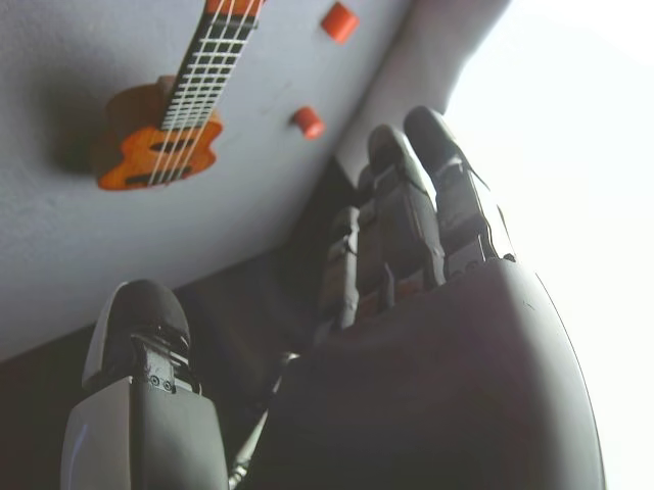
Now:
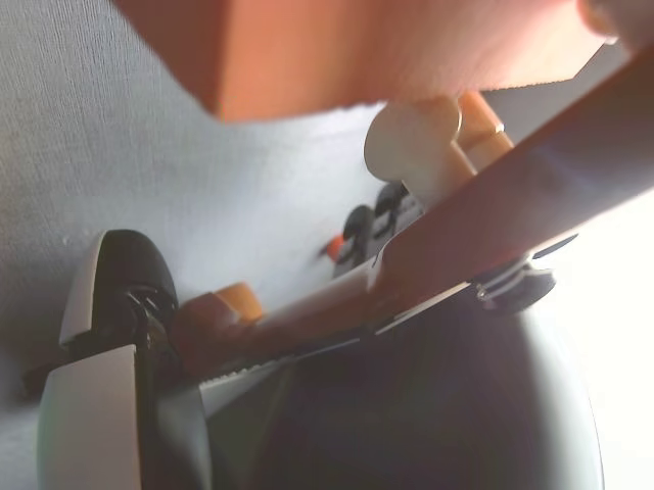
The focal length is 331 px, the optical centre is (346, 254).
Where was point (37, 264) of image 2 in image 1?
[87, 45]
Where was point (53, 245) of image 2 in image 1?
[97, 33]
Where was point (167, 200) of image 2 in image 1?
[167, 21]
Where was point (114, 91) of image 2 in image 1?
out of view
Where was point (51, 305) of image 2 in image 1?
[93, 83]
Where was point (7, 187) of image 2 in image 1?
out of view
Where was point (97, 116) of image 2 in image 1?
out of view
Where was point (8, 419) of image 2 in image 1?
[59, 176]
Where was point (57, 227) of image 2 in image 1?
[101, 19]
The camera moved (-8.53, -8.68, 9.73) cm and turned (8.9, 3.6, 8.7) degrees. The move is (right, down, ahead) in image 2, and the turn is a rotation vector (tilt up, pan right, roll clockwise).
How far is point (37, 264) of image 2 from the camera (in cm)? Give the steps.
Same point in image 1: (87, 45)
Lens distortion: small
Without the rotation = (87, 45) rotated by (-8.9, -3.6, -8.7) degrees = (48, 143)
Disparity in y = 143 − 264 = -121 px
Pixels from centre = 143 − 254 = -111 px
Depth = (focal length × move down − pixels from centre × move ahead) ÷ disparity = (331 × (-8.68) − (-111) × 9.73) ÷ (-121) = (-2873.08 − (-1080.03)) ÷ (-121) = -1793.05 ÷ (-121) = 14.8 cm
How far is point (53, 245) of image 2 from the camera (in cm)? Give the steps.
Same point in image 1: (97, 33)
Lens distortion: small
Without the rotation = (97, 33) rotated by (-8.9, -3.6, -8.7) degrees = (58, 131)
Disparity in y = 131 − 245 = -114 px
Pixels from centre = 131 − 254 = -123 px
Depth = (focal length × move down − pixels from centre × move ahead) ÷ disparity = (331 × (-8.68) − (-123) × 9.73) ÷ (-114) = (-2873.08 − (-1196.79)) ÷ (-114) = -1676.29 ÷ (-114) = 14.7 cm
